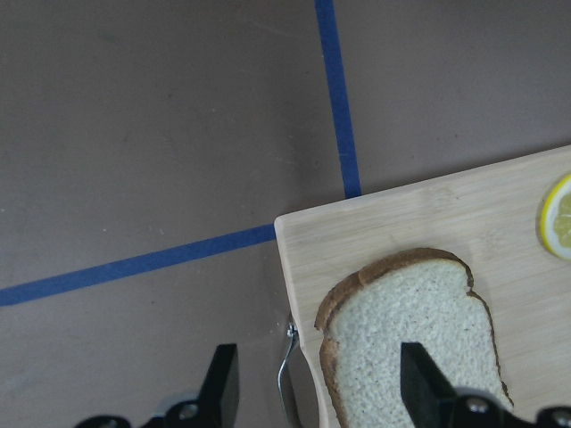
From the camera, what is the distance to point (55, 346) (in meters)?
0.226

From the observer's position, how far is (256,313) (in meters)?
0.245

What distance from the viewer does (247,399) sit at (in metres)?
0.257

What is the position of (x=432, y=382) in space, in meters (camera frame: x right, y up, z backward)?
(0.043, -0.050, -0.122)

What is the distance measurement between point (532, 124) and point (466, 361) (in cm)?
15.0

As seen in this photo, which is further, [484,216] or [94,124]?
[484,216]

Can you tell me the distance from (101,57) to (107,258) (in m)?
0.101

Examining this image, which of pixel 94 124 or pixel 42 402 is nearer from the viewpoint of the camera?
pixel 94 124

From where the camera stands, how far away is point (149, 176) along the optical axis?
215 mm

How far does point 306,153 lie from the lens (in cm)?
22.8

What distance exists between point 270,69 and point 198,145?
5.4 cm

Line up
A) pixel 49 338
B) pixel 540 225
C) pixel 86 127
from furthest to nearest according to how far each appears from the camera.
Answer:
pixel 540 225 > pixel 49 338 > pixel 86 127

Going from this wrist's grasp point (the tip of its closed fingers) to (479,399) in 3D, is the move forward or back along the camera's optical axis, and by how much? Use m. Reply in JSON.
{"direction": "back", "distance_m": 0.052}

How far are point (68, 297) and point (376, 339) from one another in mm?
171

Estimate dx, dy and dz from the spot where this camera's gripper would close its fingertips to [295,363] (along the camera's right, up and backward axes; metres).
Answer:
(-0.007, -0.035, -0.097)

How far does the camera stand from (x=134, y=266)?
0.224m

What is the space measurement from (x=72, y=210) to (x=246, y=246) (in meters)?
0.092

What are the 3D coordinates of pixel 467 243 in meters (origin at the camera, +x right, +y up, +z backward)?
(0.106, -0.018, -0.245)

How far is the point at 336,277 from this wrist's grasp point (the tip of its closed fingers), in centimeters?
7.9

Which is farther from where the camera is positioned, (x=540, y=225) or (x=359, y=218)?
(x=540, y=225)

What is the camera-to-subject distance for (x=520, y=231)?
0.249 metres

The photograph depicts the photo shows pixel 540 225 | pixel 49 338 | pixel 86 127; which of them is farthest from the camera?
pixel 540 225

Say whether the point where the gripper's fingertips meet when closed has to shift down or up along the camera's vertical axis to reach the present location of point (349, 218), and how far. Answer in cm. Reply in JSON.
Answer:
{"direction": "up", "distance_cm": 5.5}

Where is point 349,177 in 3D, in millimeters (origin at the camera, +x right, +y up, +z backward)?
(35, 21, -236)

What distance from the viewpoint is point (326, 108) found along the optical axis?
0.735 feet

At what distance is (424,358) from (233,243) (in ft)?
0.409

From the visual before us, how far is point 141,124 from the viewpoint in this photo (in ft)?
0.682
